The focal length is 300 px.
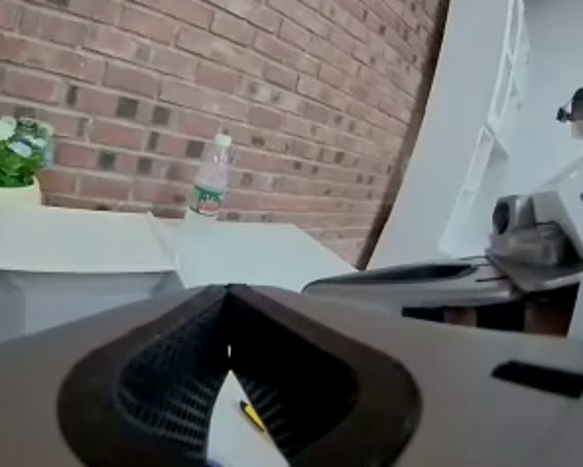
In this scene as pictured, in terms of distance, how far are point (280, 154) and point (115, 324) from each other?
2.574 feet

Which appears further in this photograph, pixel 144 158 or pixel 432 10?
pixel 432 10

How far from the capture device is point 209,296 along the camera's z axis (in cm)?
10.8

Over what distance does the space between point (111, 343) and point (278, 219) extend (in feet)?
2.893

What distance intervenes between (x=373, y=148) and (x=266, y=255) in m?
0.683

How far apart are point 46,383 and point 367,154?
1.165 metres

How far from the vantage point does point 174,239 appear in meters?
0.587

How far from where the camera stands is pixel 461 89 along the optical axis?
1.060m

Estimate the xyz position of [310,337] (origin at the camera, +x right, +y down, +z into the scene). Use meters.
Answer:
(0.005, 0.028, 0.083)

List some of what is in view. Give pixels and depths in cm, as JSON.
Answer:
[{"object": "box", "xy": [77, 243], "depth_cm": 32.3}]

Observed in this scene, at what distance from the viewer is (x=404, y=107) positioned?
1.170m

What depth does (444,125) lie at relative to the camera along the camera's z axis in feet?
3.708

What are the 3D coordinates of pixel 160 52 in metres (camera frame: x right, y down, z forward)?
(-0.253, -0.351, 0.470)

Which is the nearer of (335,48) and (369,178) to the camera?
(335,48)

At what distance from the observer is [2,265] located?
0.232 meters

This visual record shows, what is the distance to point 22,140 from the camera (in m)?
0.324

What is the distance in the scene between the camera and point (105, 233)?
1.214 feet

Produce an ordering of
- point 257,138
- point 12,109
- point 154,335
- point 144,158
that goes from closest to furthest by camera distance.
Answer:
point 154,335 → point 12,109 → point 144,158 → point 257,138
